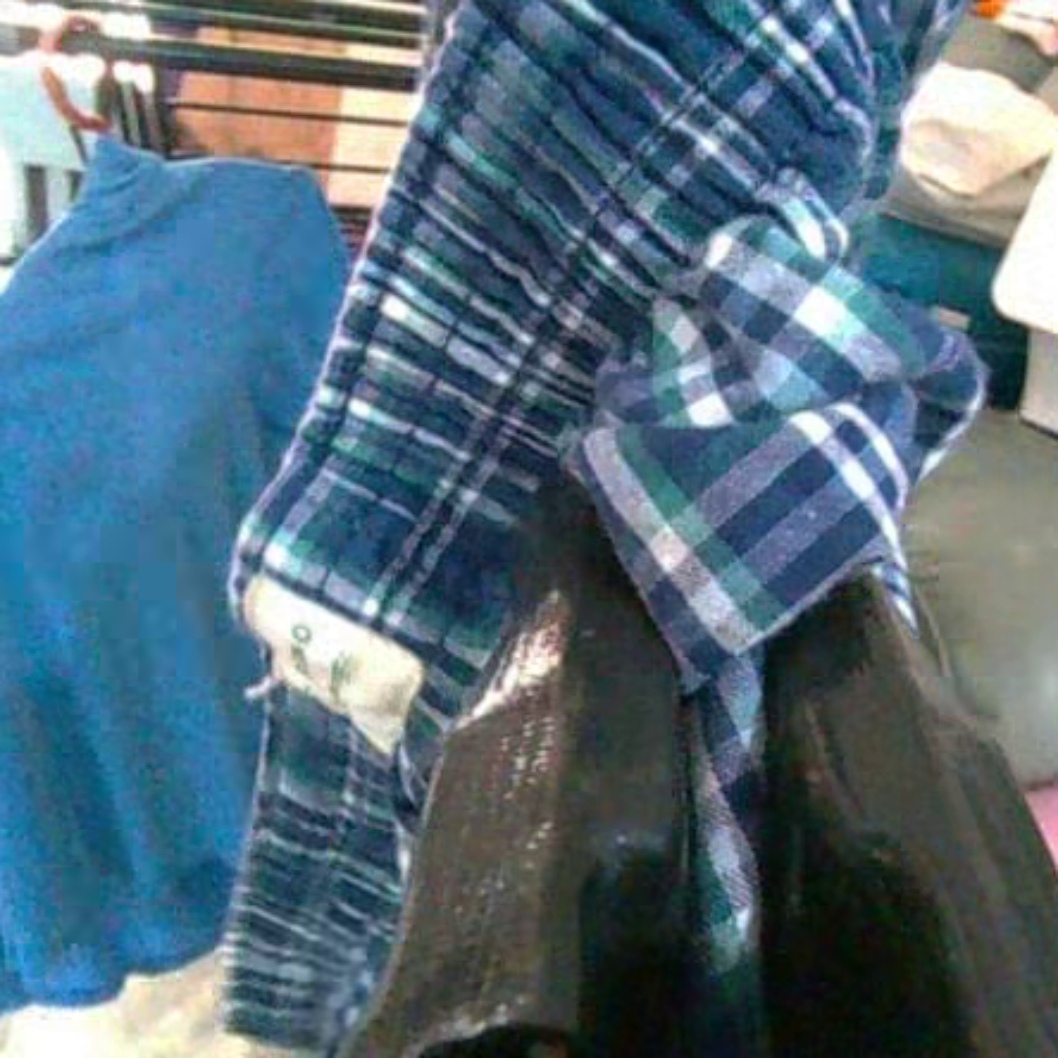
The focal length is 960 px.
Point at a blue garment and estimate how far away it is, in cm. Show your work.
Pixel: (96, 444)
Edge pixels: (6, 1010), (161, 164)
Span in pixels = √((161 - 6)² + (1010 - 164)²) = 860 px
True span ≈ 46.2 cm
Depth = focal length × true span / span in pixels = 960 × 46.2 / 860 = 51.6 cm
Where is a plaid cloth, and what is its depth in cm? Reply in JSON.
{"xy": [646, 158], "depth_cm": 9.0}
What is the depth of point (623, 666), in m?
0.06
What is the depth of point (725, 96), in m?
0.09
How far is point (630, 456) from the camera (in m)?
0.07
